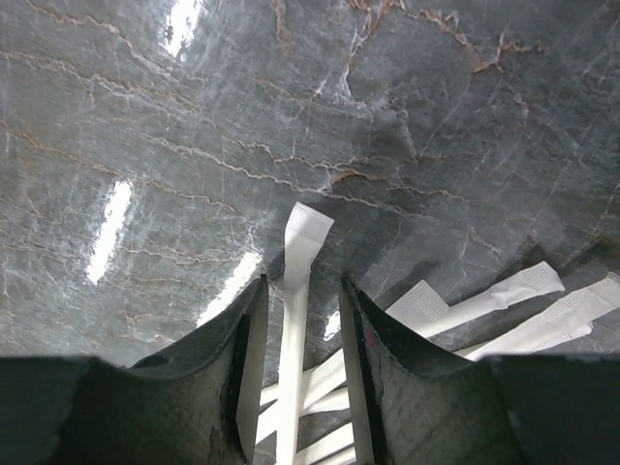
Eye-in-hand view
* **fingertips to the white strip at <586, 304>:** 3.9 inches
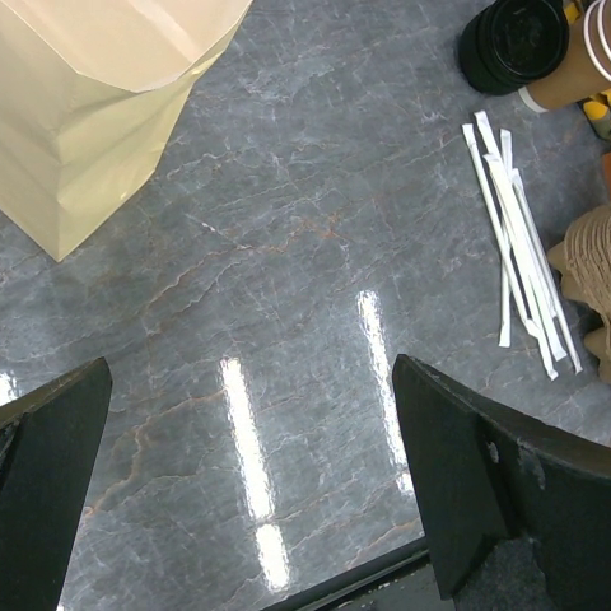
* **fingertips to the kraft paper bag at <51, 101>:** 3.8 inches
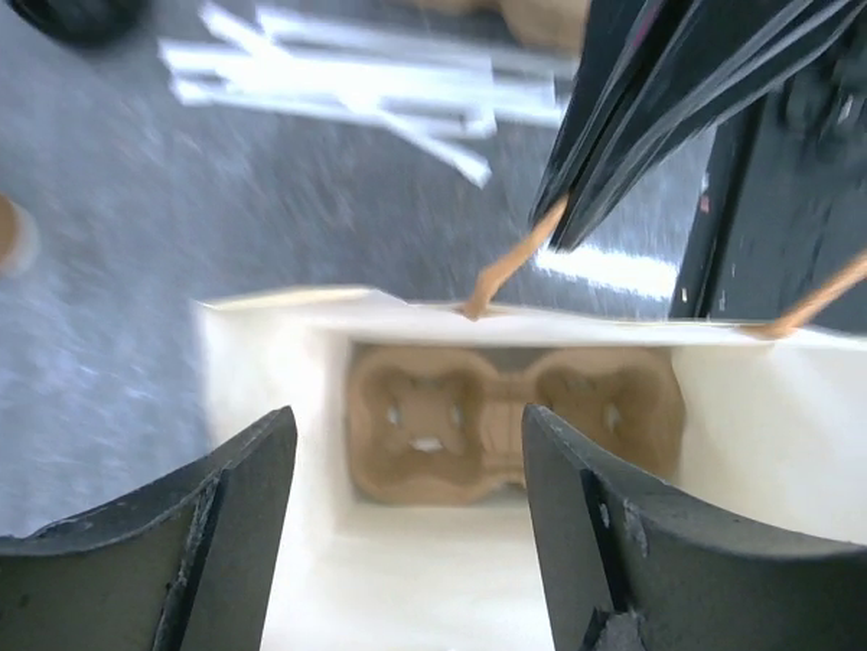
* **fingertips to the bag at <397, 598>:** 4.9 inches
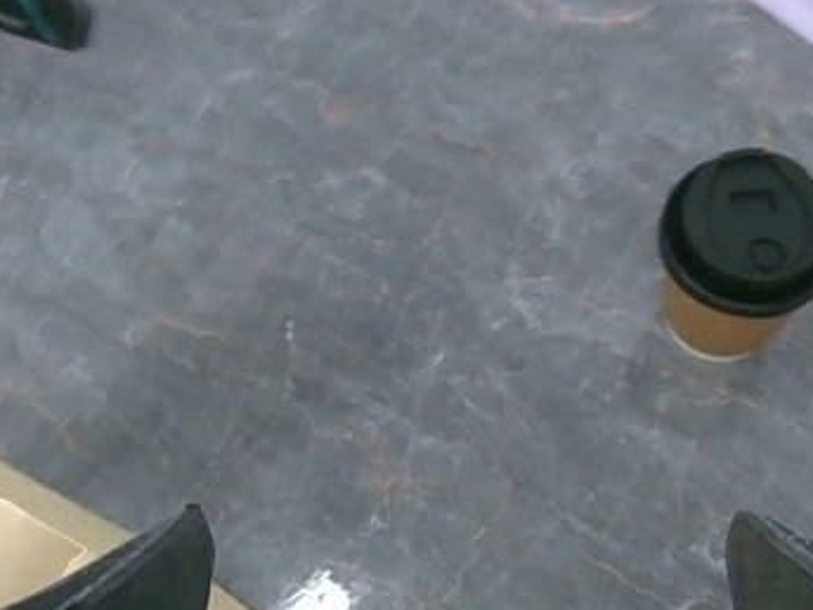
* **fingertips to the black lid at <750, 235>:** 13.1 inches
